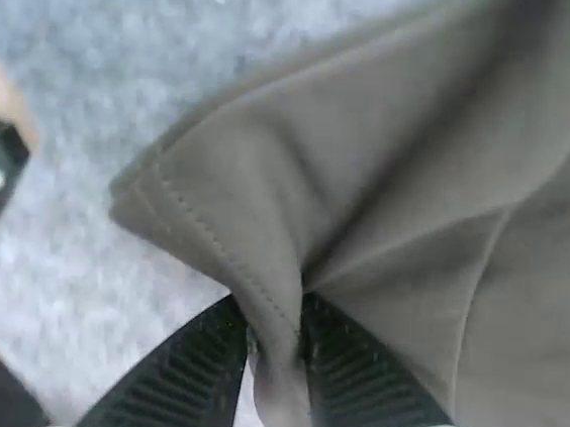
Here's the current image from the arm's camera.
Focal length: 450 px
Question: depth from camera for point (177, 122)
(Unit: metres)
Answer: 0.093m.

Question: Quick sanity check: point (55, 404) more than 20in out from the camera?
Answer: No.

